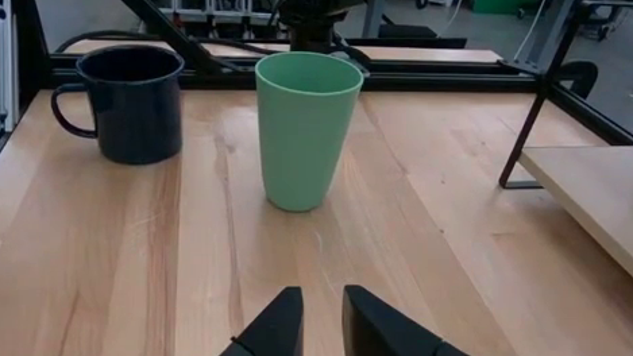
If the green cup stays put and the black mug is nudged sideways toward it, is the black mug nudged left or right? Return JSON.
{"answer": "right"}
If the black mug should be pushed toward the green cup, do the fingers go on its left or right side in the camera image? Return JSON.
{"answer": "left"}
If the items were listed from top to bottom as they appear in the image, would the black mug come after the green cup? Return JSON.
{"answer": "no"}
